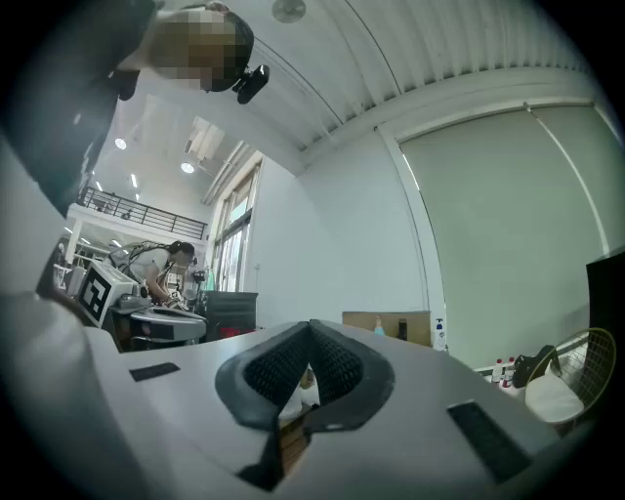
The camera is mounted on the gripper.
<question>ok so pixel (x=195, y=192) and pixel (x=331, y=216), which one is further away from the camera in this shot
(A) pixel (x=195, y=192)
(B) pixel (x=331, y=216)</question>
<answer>(A) pixel (x=195, y=192)</answer>
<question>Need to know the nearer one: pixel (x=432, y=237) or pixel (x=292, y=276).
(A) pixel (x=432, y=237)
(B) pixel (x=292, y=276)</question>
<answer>(A) pixel (x=432, y=237)</answer>
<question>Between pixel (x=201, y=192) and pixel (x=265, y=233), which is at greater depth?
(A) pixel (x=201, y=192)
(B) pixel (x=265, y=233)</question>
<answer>(A) pixel (x=201, y=192)</answer>
